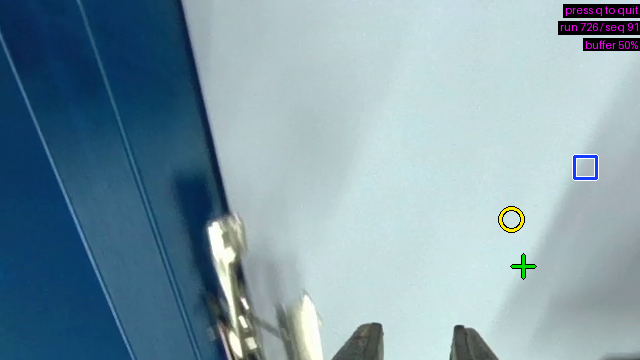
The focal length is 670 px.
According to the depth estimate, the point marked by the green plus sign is 280 mm from the camera.
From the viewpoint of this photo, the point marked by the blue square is 275 mm away.
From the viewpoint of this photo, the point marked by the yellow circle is 266 mm away.
